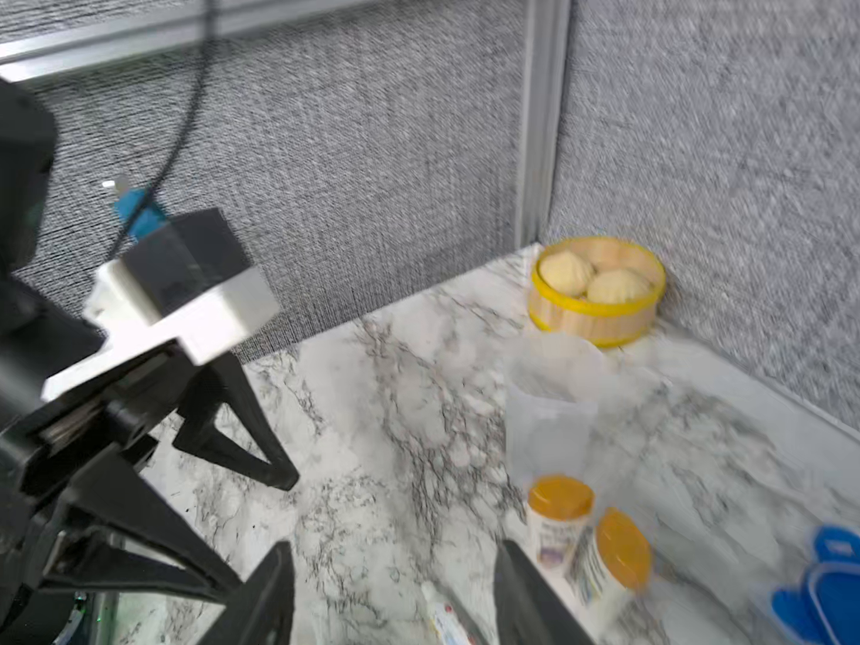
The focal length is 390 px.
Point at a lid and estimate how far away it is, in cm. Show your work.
Position in the image: (560, 497)
Opposite edges: (528, 497), (593, 497)
Size in pixels = 593 - 528 = 65 px
True size ≈ 4.2 cm
Distance = focal length · true size / size in pixels = 390 · 4.2 / 65 = 25.2 cm
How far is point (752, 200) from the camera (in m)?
0.437
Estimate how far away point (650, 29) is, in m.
0.478
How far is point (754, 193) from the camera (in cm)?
43.3
